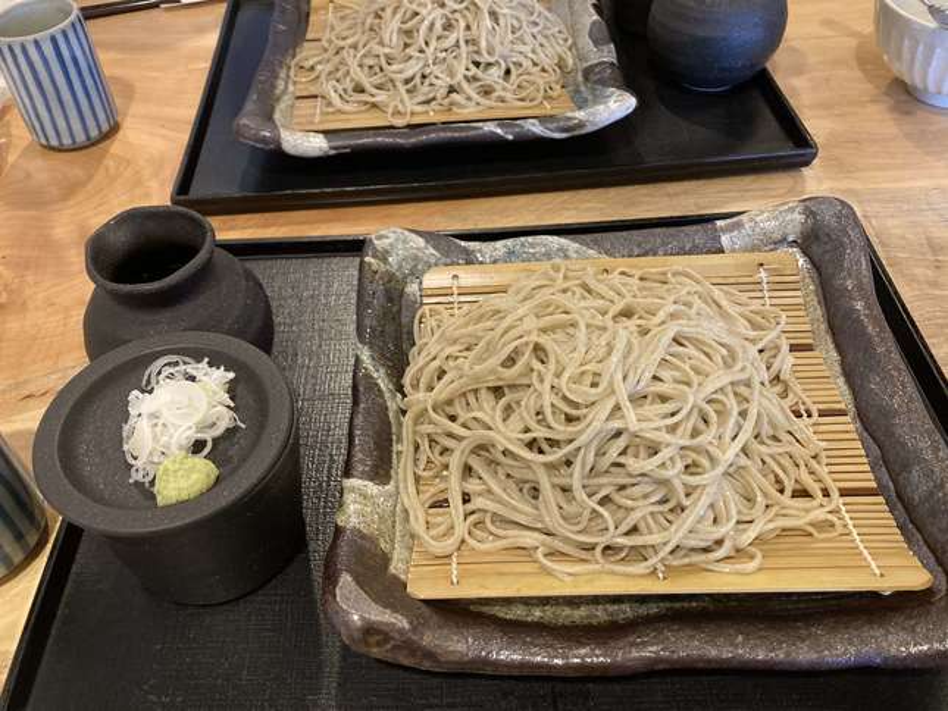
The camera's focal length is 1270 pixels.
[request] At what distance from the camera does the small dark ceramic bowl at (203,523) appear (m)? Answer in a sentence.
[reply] The distance between the lens and the small dark ceramic bowl at (203,523) is 0.433 m.
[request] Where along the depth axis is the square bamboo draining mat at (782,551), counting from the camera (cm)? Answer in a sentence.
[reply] The square bamboo draining mat at (782,551) is at a depth of 44.9 cm.
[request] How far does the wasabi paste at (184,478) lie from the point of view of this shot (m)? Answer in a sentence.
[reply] The distance from the camera to the wasabi paste at (184,478) is 0.441 m.
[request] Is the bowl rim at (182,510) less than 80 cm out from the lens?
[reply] yes
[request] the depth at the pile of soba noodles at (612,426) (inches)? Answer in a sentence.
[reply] Along the camera's viewing axis, the pile of soba noodles at (612,426) is 18.1 in out.
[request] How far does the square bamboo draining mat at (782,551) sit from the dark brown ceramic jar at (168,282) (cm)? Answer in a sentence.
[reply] The dark brown ceramic jar at (168,282) and the square bamboo draining mat at (782,551) are 25.5 cm apart.
